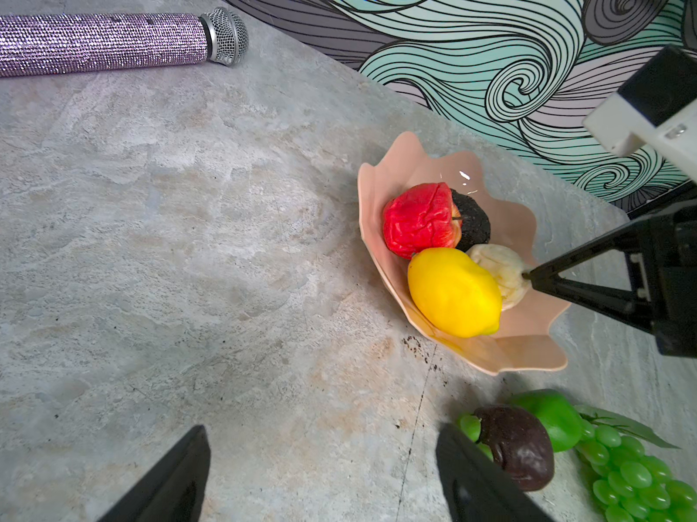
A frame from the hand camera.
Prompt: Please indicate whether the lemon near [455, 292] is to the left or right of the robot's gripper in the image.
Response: right

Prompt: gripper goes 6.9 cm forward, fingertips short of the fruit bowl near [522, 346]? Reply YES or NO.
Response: YES.

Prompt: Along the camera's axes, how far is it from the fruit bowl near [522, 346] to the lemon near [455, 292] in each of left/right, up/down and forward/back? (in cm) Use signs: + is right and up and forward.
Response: (-7.8, +5.0, -3.3)

